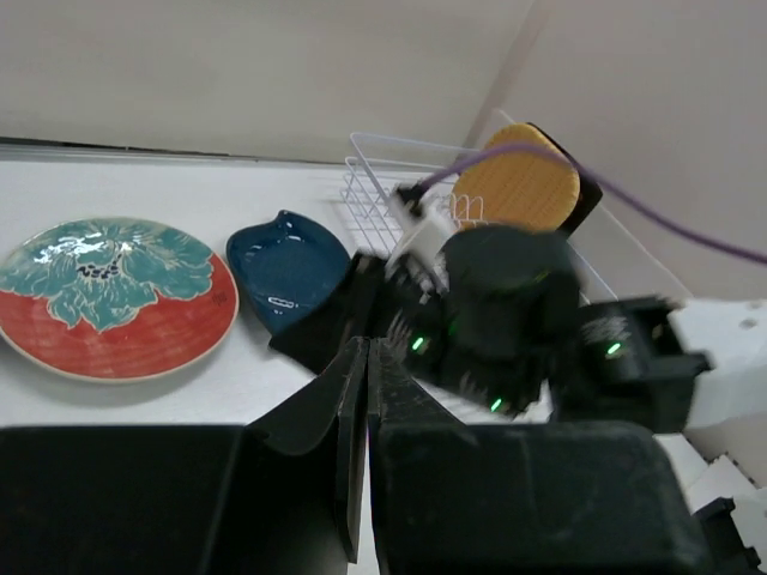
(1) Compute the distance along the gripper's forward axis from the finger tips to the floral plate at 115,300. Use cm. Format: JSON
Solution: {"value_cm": 20.9}
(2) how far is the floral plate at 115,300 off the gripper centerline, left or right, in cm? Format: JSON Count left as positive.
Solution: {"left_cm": 26.6}
